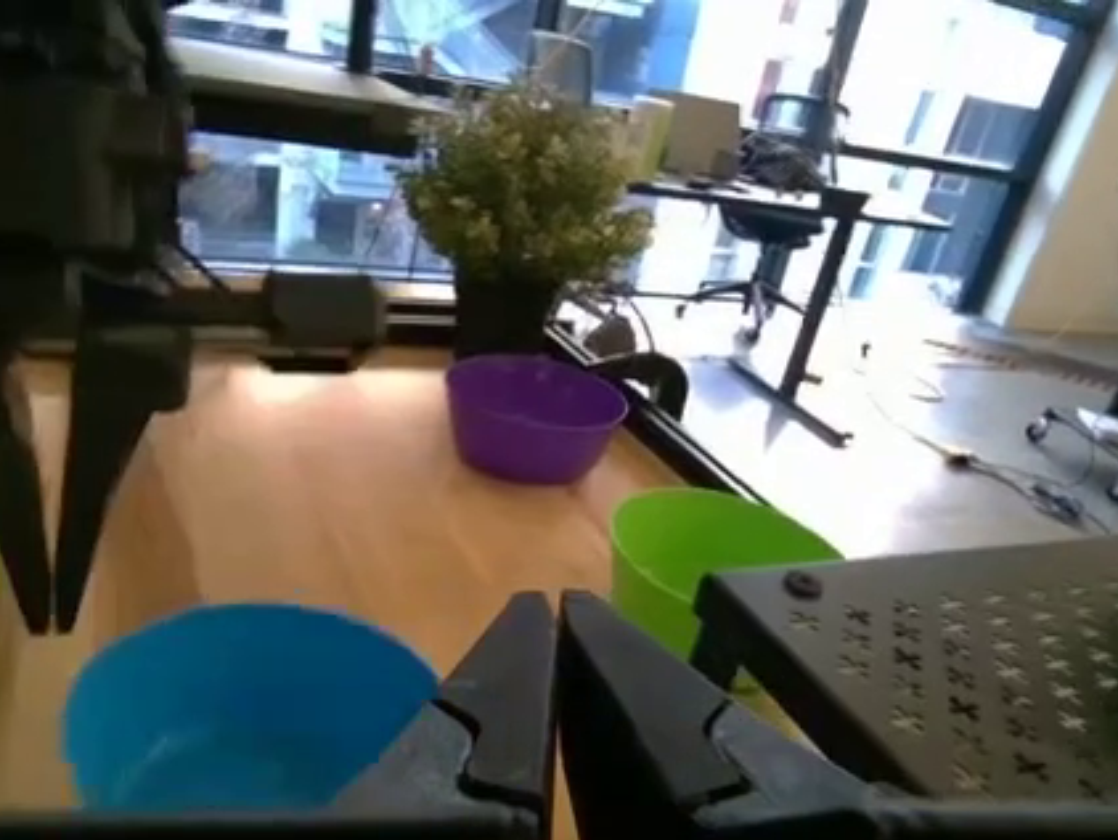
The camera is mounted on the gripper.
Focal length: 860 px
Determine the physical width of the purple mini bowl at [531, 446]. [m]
0.110m.
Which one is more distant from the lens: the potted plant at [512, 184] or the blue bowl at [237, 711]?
The potted plant.
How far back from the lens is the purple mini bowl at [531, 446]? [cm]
52.3cm.
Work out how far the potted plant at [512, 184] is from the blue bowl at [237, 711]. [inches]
16.2in.
